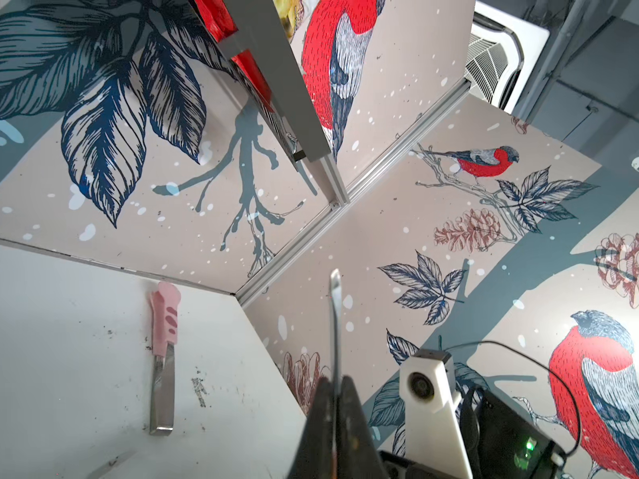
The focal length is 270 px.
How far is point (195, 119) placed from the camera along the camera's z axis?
16.82 inches

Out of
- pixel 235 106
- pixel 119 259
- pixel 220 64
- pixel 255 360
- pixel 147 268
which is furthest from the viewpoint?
pixel 255 360

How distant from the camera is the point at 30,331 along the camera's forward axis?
29.6cm

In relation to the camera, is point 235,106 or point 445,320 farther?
point 445,320

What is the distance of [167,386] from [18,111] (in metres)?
0.335

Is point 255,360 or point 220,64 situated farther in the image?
point 255,360

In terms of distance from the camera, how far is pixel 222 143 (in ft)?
1.583

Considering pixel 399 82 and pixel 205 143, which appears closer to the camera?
pixel 205 143

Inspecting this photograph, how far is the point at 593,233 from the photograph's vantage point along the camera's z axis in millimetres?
612

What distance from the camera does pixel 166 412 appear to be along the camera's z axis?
33.8cm

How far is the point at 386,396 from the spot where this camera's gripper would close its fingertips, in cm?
66.5

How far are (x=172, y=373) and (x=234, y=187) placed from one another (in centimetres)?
33.0

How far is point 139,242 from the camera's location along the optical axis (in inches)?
19.88

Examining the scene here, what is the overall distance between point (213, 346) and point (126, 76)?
1.400ft

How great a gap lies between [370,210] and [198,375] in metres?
0.580

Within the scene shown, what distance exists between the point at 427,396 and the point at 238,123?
464 millimetres

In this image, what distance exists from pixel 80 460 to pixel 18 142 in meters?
0.320

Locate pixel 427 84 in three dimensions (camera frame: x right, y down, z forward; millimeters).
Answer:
(308, -411, 740)

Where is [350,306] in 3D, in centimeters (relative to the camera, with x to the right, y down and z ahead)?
(8.8, 17.3, 74.6)

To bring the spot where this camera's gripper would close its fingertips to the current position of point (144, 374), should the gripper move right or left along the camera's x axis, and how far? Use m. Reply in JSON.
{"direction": "left", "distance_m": 0.232}

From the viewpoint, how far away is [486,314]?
0.639 metres

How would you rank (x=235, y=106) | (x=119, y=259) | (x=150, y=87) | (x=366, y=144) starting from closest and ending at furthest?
(x=150, y=87) → (x=235, y=106) → (x=119, y=259) → (x=366, y=144)

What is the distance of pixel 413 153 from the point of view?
825mm

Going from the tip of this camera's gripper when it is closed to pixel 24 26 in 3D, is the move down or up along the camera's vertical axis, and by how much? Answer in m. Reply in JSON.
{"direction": "up", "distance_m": 0.240}

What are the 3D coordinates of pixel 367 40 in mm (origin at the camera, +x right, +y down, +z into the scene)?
(97, -373, 525)

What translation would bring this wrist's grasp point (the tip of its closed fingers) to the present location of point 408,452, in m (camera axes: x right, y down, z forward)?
(0.071, 0.117, 0.129)

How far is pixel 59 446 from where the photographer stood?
25.1cm
